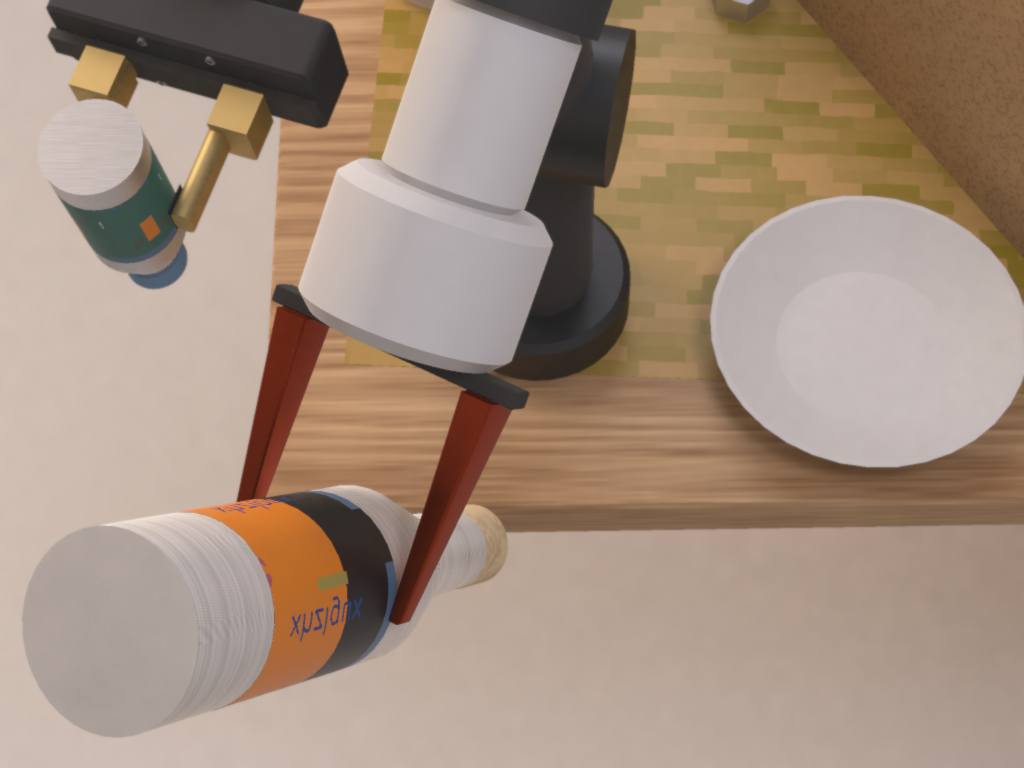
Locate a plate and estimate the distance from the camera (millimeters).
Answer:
[869,331], 1148 millimeters

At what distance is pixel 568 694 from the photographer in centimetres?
198.1

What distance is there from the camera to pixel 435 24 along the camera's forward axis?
661 millimetres

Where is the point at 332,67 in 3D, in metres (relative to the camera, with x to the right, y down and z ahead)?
(-0.082, -0.144, 0.981)

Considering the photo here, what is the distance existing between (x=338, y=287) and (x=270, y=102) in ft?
1.10

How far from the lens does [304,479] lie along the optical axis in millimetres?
1115

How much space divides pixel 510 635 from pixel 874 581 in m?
0.35

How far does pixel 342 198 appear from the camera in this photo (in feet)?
2.18

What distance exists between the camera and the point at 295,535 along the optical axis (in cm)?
65.5

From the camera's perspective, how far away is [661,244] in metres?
1.18

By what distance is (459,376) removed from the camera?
0.68 meters

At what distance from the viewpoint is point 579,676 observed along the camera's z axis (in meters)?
1.99

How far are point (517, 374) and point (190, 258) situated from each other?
3.770 feet

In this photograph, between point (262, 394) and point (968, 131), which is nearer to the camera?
point (262, 394)

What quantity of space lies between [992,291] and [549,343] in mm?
239

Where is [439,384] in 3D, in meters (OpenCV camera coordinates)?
(-0.038, 0.000, 1.142)

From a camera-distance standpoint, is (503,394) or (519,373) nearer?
(503,394)

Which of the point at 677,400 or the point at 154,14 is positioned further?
the point at 677,400
